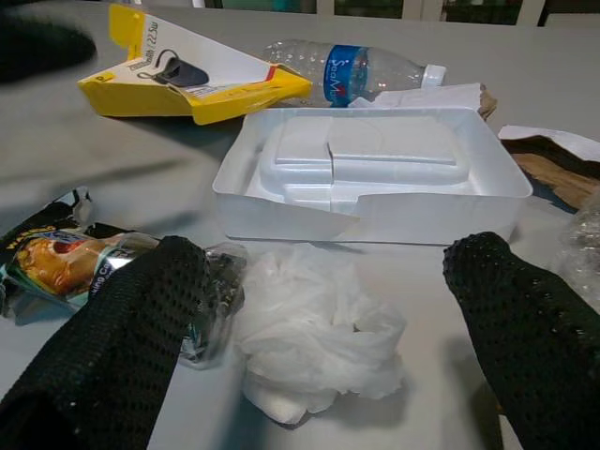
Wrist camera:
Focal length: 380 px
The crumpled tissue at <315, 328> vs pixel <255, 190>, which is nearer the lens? the crumpled tissue at <315, 328>
